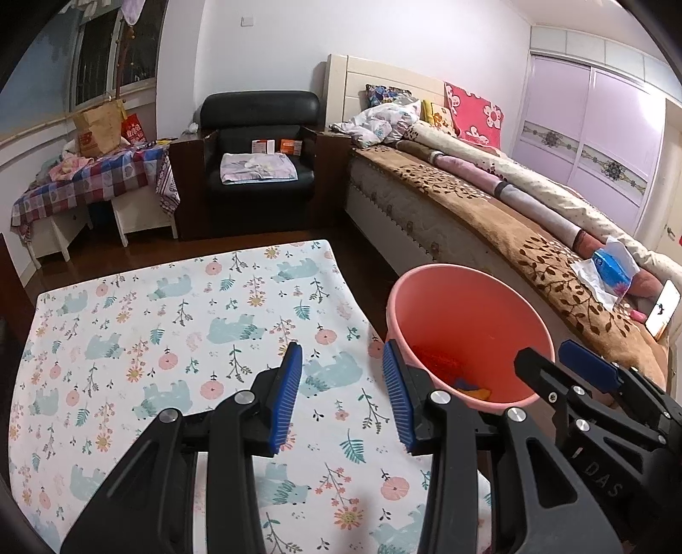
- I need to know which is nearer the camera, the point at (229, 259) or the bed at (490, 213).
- The point at (229, 259).
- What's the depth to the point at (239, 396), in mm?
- 74mm.
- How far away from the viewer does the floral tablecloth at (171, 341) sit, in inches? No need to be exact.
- 9in.
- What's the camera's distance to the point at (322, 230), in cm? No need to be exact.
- 143cm.
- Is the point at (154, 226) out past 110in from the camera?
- Nope.
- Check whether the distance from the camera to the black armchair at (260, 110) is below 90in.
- Yep.
